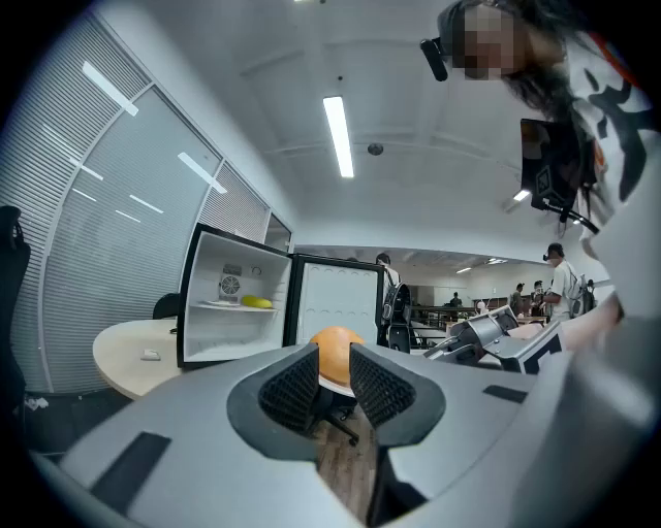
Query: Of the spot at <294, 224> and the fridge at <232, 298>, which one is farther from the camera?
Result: The spot at <294, 224>, by depth.
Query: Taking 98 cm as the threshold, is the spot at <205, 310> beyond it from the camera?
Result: no
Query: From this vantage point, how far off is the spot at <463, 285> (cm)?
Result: Roughly 355.0 cm.
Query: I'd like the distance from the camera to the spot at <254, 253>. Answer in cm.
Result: I'd say 60.6 cm.
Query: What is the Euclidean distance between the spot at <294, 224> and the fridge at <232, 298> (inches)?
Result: Estimated: 108.5 in.
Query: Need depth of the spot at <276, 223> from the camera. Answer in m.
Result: Its depth is about 2.697 m.
